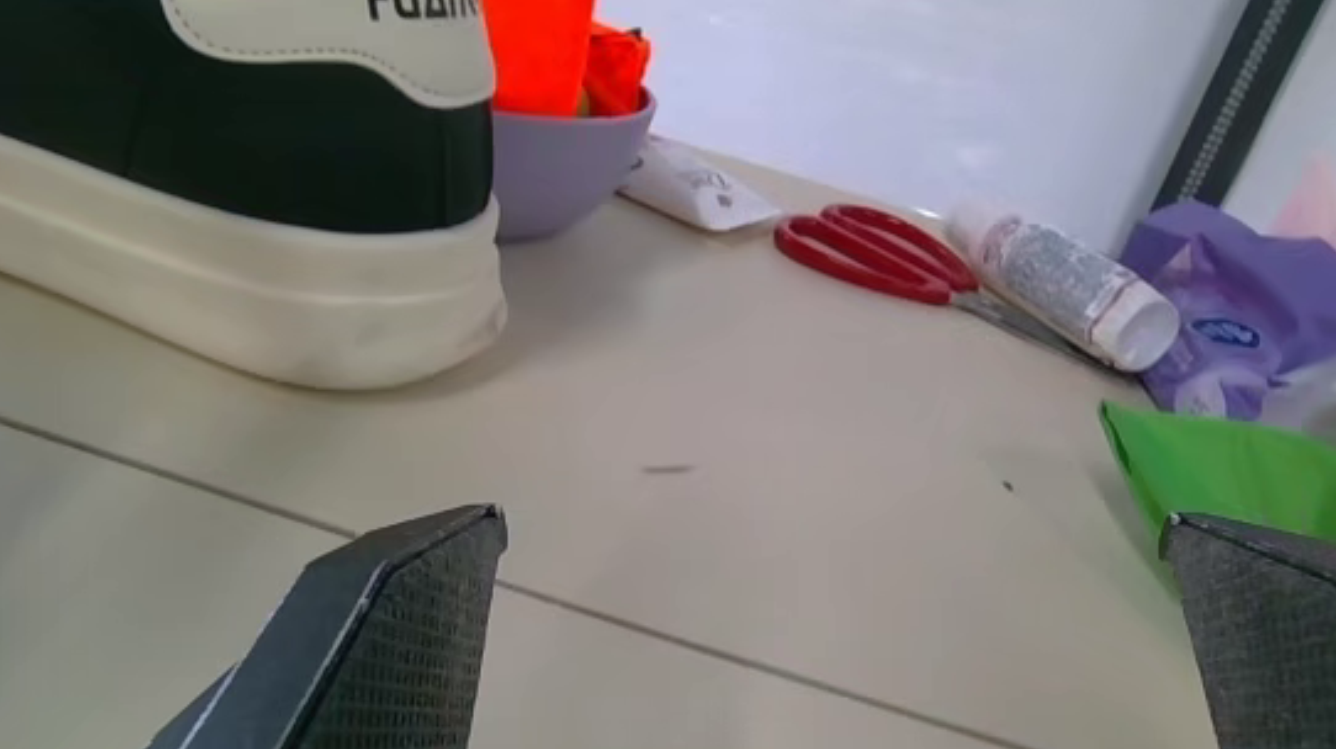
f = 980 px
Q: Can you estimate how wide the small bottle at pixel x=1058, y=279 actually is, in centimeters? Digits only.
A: 4.1
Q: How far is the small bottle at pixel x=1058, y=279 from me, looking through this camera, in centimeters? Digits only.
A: 44.0
